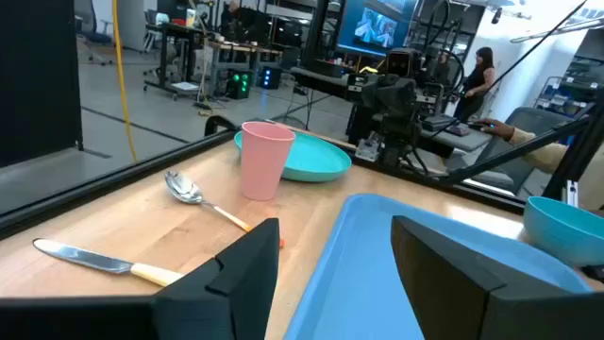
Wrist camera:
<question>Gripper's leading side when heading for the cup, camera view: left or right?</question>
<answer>Left</answer>
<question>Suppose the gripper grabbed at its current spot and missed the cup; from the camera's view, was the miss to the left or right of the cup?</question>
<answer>Right</answer>
